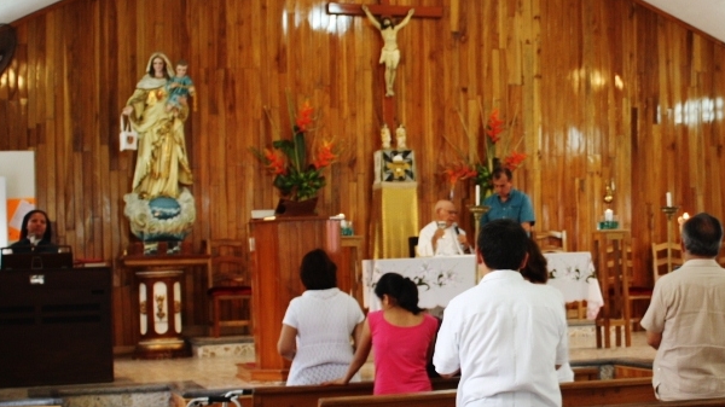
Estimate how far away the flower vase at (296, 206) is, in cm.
852.0
